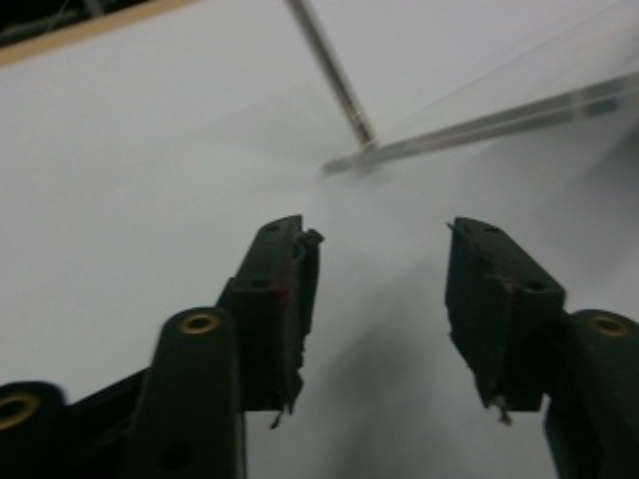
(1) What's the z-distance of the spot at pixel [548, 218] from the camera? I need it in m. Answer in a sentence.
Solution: From where the picture was taken, the spot at pixel [548, 218] is about 0.150 metres away.
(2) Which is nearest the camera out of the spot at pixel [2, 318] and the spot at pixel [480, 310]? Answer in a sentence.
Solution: Checking the spot at pixel [2, 318] against the spot at pixel [480, 310], the one with less depth is the spot at pixel [480, 310].
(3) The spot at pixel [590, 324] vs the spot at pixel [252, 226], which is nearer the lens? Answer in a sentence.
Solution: Out of the spot at pixel [590, 324] and the spot at pixel [252, 226], closest to the camera is the spot at pixel [590, 324].
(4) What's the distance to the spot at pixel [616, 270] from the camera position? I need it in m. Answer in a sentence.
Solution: From the viewpoint of this photo, the spot at pixel [616, 270] is 0.134 metres away.
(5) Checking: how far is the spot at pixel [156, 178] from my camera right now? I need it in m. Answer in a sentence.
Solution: From the lens, the spot at pixel [156, 178] is about 0.181 metres away.
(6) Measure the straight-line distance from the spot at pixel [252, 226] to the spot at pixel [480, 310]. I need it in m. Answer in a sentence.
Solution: The actual distance between the spot at pixel [252, 226] and the spot at pixel [480, 310] is close to 0.096 metres.
